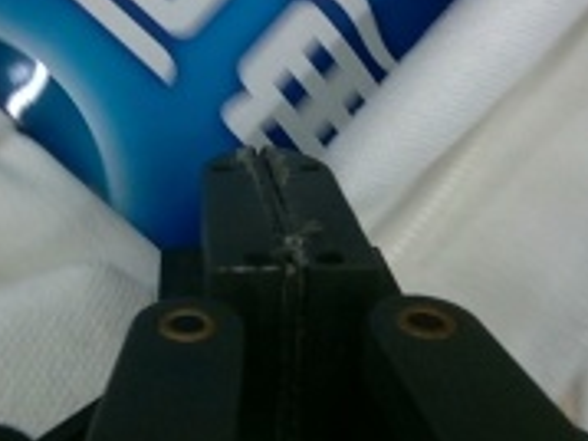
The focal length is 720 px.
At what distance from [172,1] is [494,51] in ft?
0.164

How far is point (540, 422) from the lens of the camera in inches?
2.42

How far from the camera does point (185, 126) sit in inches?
4.52

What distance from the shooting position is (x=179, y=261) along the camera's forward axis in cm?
8.9

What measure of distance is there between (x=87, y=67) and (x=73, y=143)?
12mm

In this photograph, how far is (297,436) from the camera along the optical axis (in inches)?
3.28

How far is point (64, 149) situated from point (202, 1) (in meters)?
0.033

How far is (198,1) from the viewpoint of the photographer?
11.3cm

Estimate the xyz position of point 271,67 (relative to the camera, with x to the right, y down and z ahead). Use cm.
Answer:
(-0.4, -2.6, 11.8)

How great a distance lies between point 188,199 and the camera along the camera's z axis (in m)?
0.099

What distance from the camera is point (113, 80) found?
0.367ft

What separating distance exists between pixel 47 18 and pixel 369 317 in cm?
7.3

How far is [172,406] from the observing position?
0.061 m

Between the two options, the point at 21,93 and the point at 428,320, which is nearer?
the point at 428,320

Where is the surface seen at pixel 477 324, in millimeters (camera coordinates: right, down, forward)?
(18, 10, 75)

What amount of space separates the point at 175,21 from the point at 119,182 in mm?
28

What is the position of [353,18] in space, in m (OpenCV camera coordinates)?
(0.010, -0.035, 0.122)

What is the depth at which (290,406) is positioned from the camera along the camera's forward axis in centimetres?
8.3
